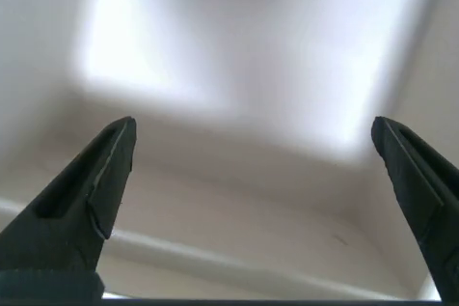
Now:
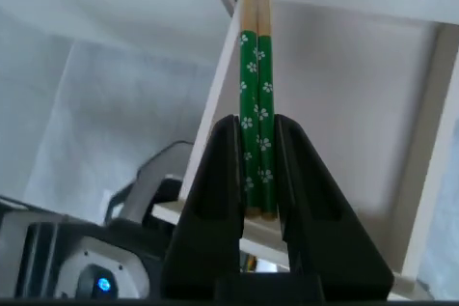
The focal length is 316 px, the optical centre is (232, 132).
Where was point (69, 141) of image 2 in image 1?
out of view
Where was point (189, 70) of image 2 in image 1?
out of view
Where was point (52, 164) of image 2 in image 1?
out of view
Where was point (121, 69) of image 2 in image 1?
out of view
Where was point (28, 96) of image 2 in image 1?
out of view
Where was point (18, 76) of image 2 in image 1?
out of view
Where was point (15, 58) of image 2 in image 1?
out of view
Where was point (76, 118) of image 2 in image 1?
out of view
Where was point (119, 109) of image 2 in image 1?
out of view
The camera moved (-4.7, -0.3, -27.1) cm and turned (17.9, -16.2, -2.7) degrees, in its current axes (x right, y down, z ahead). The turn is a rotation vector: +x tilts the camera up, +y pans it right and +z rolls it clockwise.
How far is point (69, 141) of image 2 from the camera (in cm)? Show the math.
Match in image 1: out of view, so can't triangulate
Depth ≈ 123.2 cm
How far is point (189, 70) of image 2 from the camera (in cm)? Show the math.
Match in image 1: out of view, so can't triangulate
Depth ≈ 99.7 cm
